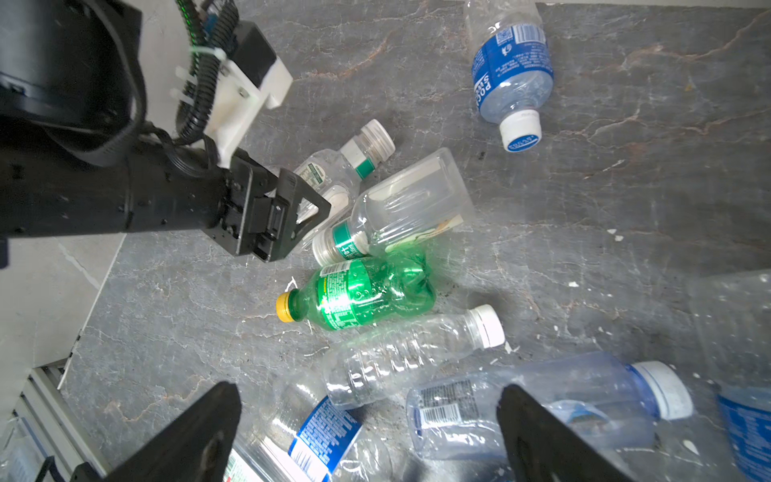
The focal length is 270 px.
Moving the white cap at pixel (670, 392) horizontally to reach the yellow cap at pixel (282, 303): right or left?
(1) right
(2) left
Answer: 2
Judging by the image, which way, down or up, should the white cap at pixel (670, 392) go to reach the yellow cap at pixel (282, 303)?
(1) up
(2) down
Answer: 1
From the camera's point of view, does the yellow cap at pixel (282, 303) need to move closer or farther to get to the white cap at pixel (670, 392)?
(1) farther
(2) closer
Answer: 2
